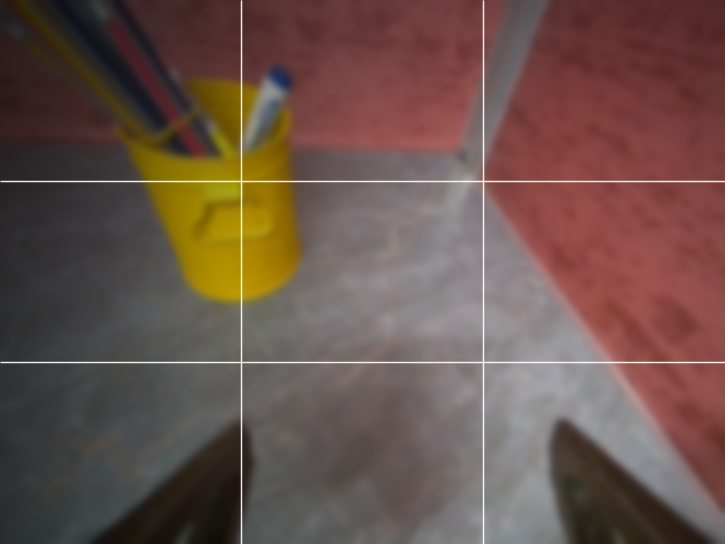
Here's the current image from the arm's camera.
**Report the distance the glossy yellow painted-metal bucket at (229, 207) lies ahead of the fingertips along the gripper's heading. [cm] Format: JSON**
{"estimate_cm": 11.2}

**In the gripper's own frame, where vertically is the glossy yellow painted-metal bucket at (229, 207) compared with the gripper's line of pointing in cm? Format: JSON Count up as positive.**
{"up_cm": 3.7}

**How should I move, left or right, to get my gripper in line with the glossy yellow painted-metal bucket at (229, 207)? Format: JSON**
{"estimate": "left"}

